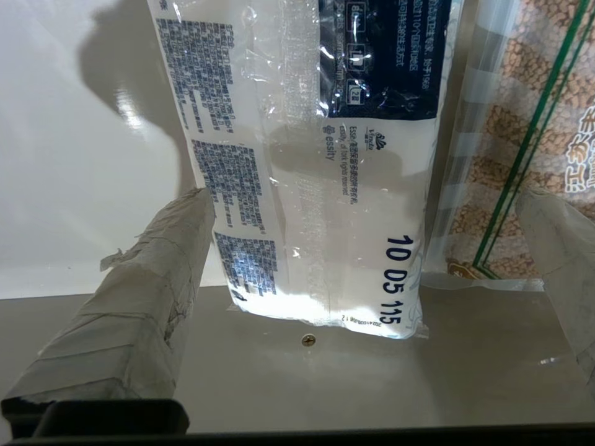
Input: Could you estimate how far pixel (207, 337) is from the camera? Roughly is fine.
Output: 23 centimeters
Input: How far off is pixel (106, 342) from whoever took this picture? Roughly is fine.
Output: 7 centimeters
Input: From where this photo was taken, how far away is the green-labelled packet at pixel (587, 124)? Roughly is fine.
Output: 12 centimeters
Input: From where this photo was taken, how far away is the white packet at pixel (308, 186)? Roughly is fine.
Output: 14 centimeters
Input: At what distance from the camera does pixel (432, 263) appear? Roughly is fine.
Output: 21 centimeters
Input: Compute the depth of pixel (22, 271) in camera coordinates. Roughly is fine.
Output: 25 centimeters
